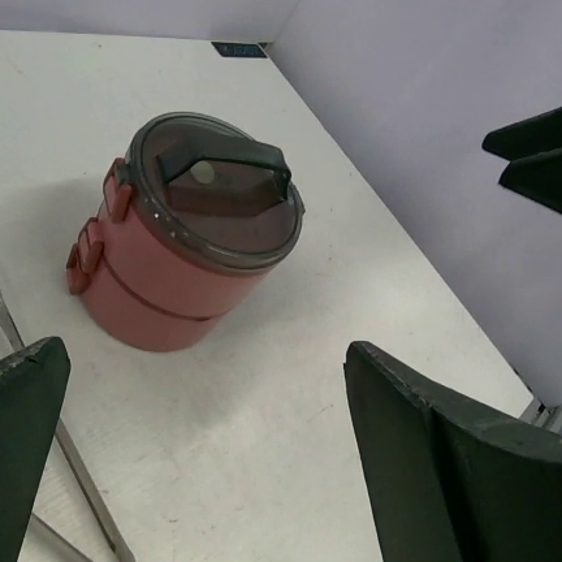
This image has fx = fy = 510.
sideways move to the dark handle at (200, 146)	1.0 cm left
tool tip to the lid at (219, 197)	23.8 cm
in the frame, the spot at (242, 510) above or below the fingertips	below
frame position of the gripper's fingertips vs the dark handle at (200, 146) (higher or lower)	lower
